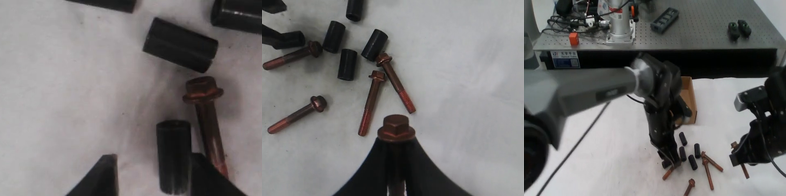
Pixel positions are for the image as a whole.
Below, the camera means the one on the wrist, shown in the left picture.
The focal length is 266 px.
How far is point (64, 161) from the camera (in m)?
0.14
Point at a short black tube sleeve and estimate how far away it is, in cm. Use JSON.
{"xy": [174, 155], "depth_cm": 12.9}
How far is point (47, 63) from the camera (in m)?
0.14
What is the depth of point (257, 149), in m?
0.15
